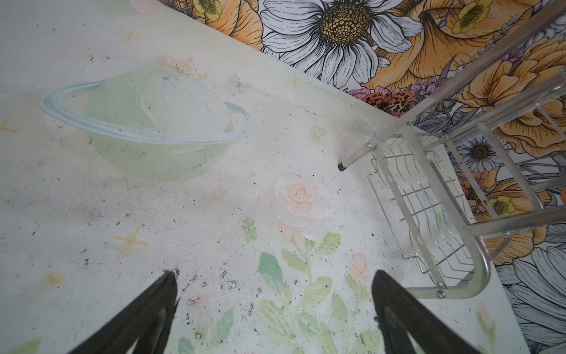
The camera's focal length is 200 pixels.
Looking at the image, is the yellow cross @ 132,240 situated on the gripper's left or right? left
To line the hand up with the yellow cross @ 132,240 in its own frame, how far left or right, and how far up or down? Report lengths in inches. left: 6.4, then down: 3.2
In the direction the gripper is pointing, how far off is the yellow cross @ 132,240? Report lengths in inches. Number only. 4.4
